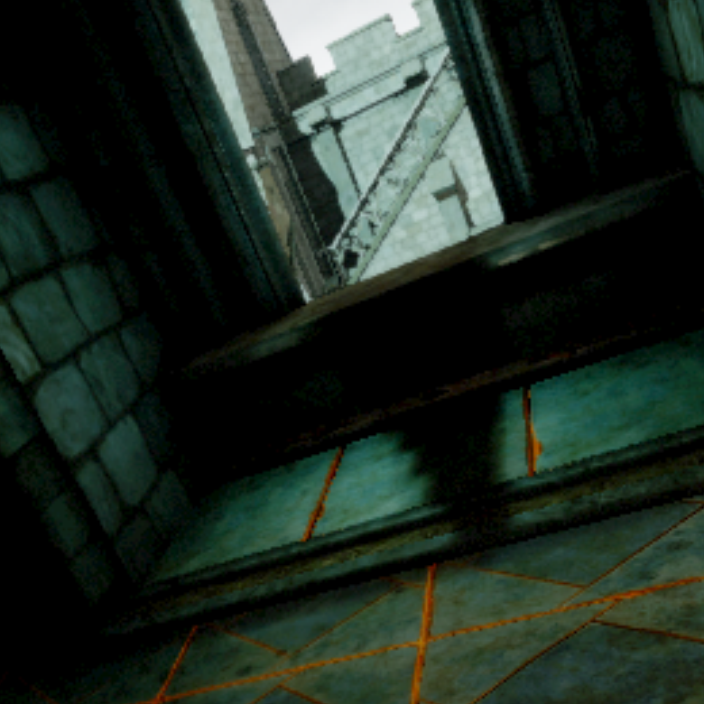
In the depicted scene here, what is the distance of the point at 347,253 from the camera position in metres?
32.2

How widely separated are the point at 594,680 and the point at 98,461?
9.04 ft

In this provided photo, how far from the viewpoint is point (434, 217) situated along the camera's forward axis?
94.8 feet

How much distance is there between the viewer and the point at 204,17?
93.9 ft

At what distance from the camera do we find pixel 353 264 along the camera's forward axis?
106 ft

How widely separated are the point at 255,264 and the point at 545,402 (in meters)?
2.02

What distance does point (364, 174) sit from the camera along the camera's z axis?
103 ft

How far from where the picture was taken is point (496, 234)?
5.17 meters

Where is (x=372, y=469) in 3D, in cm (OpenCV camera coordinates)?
(10, 62, 453)

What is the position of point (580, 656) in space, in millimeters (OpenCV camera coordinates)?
(685, 910, 2536)

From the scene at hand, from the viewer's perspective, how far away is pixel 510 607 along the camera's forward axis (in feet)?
9.56

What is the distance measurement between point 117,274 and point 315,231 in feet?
86.7

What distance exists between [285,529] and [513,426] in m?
1.23

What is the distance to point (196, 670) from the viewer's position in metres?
3.30

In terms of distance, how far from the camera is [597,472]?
3.54 metres

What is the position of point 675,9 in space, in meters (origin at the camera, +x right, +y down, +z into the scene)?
(1.26, -1.31, 3.90)

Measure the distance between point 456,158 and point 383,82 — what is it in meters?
3.98

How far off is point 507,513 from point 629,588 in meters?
0.82
